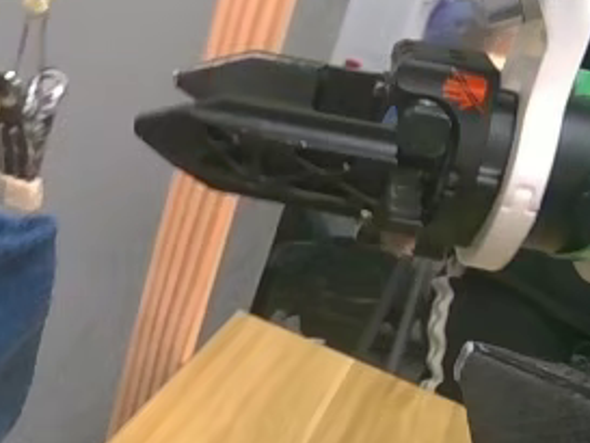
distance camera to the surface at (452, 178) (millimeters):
246
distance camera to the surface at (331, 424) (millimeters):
529
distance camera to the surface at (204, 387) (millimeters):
551
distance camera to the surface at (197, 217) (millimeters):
591
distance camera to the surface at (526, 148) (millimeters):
246
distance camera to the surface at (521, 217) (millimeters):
249
